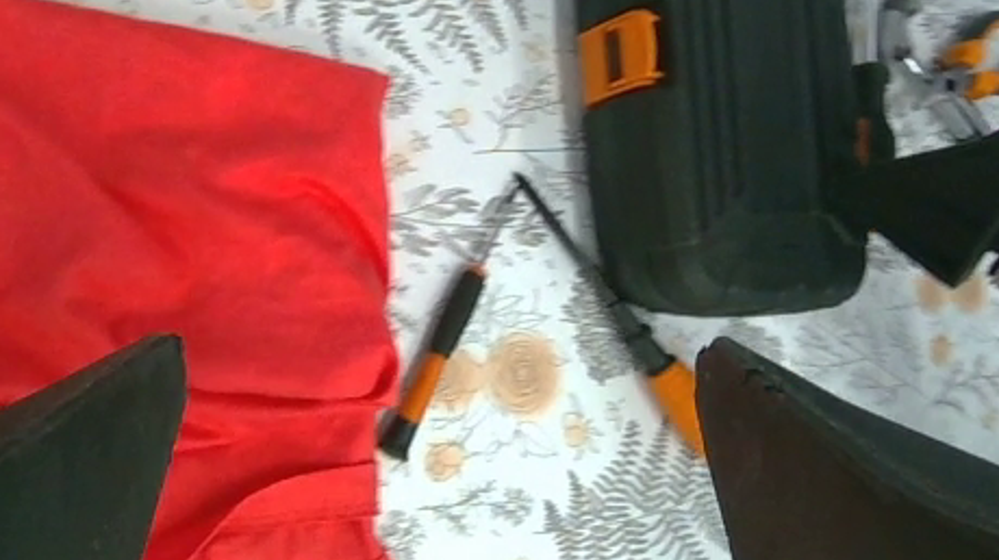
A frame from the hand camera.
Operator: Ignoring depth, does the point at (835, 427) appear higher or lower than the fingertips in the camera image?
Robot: lower
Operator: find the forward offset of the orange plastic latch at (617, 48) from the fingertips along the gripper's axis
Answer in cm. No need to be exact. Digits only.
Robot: 24
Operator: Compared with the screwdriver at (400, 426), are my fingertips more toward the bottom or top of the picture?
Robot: top
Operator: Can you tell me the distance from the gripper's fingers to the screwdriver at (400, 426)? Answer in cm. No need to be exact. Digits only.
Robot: 23
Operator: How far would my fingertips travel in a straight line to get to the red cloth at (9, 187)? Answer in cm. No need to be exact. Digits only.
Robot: 21
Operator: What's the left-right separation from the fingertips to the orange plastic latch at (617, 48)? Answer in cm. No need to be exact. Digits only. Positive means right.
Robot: 8
